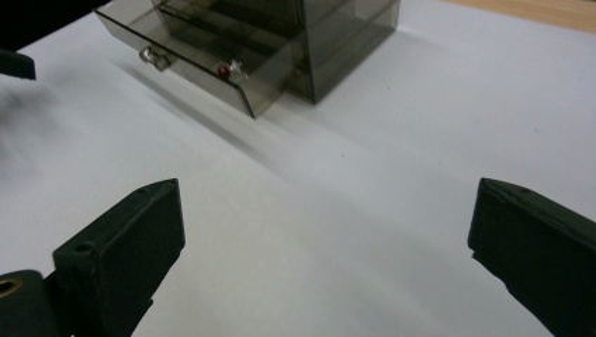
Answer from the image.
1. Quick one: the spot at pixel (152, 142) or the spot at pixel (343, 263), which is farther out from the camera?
spot at pixel (152, 142)
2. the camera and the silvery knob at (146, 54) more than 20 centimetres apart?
yes
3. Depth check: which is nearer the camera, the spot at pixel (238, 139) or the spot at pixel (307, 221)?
spot at pixel (307, 221)
